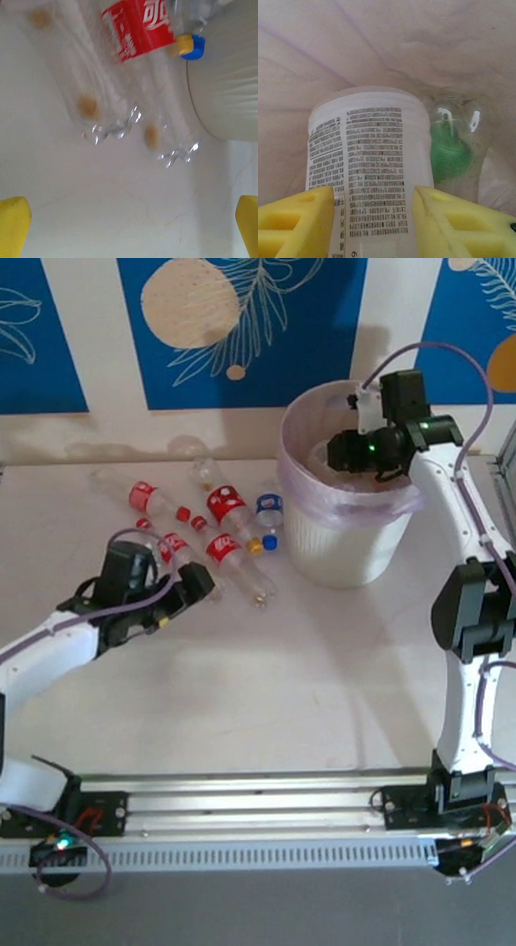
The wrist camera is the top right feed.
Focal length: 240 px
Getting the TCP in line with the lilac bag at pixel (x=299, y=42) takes 3.6 centimeters to the left and 5.2 centimeters up.
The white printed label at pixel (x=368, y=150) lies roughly 1.9 centimeters from the fingertips.
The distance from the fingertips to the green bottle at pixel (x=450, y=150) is 8.6 centimeters.
